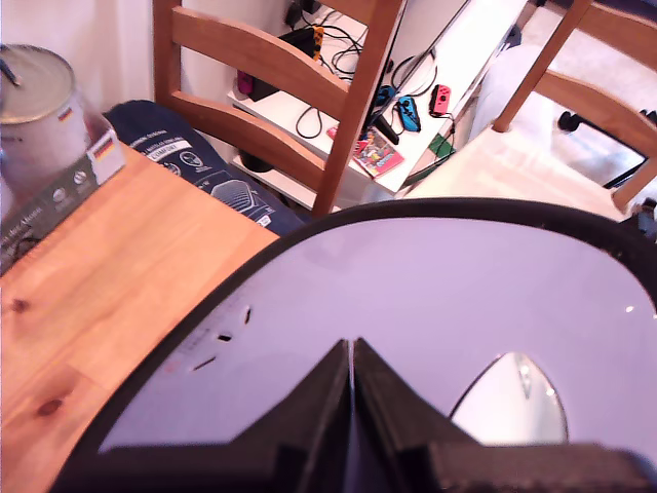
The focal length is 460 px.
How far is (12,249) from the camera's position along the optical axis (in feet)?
1.49

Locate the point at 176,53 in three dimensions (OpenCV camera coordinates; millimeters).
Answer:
(-250, -306, 746)

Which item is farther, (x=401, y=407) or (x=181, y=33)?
(x=181, y=33)

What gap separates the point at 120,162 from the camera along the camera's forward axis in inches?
21.16

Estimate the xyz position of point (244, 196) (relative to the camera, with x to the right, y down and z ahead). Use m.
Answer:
(-0.125, -0.070, 0.664)

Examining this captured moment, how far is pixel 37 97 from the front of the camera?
42.2cm

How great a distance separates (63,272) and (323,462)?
0.47 meters

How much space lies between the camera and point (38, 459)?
0.38m

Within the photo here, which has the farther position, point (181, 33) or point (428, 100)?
point (428, 100)

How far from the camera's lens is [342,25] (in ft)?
4.41

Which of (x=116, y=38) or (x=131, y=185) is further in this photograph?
(x=116, y=38)

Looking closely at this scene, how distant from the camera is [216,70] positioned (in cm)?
103.9

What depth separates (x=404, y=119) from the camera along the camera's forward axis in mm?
1193

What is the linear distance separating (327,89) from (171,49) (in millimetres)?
268

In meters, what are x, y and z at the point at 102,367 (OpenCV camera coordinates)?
(-0.212, 0.112, 0.431)

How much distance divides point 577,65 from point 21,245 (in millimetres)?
2384

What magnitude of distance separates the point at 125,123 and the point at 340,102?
12.22 inches

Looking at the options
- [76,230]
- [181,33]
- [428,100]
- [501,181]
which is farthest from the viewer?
[428,100]

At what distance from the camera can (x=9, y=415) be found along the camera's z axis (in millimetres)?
395

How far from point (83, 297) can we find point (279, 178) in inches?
28.47

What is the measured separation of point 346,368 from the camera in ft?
0.37

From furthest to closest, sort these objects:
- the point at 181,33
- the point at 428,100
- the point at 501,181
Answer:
the point at 428,100 → the point at 501,181 → the point at 181,33

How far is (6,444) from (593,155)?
209.2cm
